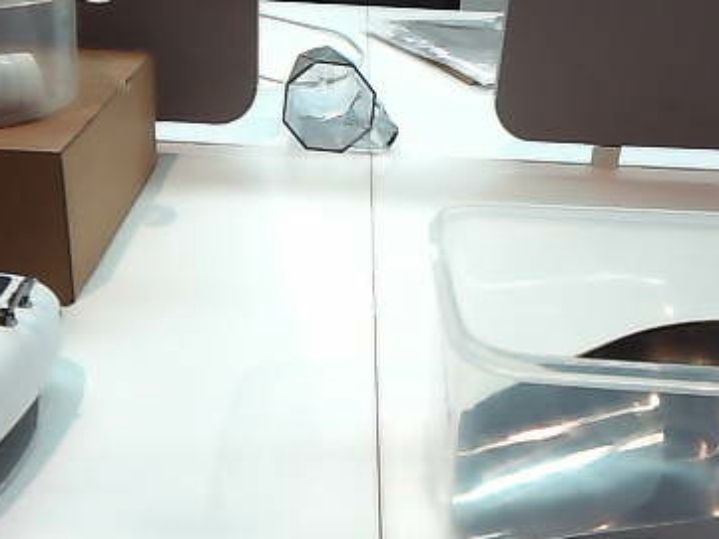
Q: Has the spot at (650,90) got more than 2 meters of space between it and the camera?
A: No.
Q: The spot at (4,94) is how far from the camera?
A: 0.490 meters.
Q: Tell me how far into the scene the spot at (540,52) sits, measured from the camera.
A: 0.721 meters.
Q: Work out how far the spot at (156,156) is from the camera's viewpoint.
A: 0.735 meters.
Q: Guess how far the spot at (357,152) is from the lens.
A: 0.774 meters.
